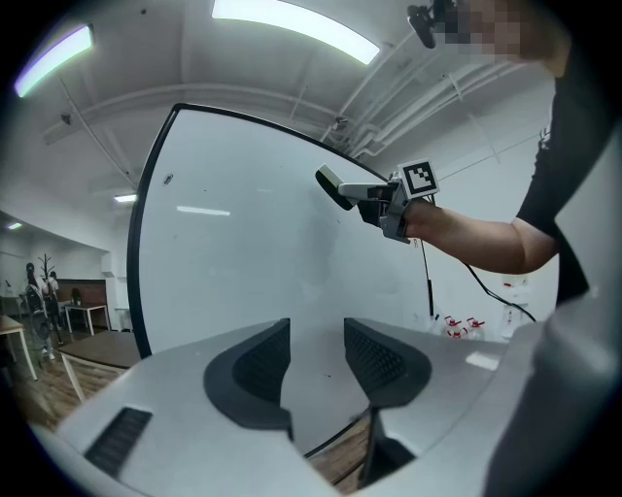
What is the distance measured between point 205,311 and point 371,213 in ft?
1.22

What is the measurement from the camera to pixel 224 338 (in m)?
0.18

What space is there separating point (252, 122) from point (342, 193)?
289 mm

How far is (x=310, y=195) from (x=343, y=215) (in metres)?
0.12

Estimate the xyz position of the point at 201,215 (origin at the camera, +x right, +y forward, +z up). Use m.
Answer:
(-0.180, 0.202, 0.053)

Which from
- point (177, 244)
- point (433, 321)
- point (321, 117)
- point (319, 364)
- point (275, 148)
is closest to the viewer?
point (177, 244)

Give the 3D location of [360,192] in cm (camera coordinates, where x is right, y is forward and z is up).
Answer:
(8.9, 26.1, 10.4)

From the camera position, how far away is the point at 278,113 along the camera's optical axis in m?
1.59

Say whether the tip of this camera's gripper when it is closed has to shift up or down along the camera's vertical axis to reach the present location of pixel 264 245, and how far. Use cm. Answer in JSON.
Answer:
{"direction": "up", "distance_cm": 5.8}

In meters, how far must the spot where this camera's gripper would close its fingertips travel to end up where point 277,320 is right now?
0.17

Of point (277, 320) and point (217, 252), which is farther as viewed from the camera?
point (277, 320)

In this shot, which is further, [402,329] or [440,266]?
[440,266]

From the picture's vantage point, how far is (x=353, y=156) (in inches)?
78.37

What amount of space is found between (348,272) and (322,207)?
18.0 centimetres

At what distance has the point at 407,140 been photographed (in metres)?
1.69

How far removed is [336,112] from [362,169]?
2.00m

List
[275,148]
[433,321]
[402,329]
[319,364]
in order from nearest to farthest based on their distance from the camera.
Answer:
[319,364], [275,148], [402,329], [433,321]

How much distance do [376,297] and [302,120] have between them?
244.6 cm

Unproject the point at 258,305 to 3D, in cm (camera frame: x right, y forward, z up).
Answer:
(-9.3, 23.0, -9.8)

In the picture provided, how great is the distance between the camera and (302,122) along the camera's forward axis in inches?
69.27

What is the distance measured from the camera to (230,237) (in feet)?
0.74

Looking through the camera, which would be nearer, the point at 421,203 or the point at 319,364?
the point at 421,203

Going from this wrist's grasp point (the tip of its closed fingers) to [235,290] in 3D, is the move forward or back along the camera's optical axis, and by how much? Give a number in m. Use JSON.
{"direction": "forward", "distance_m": 0.104}

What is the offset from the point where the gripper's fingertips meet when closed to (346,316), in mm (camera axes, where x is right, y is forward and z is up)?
(76, 230, -120)

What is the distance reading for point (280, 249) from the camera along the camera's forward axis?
274 mm

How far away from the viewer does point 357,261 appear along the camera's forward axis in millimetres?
400

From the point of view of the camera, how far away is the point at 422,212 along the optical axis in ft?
0.76
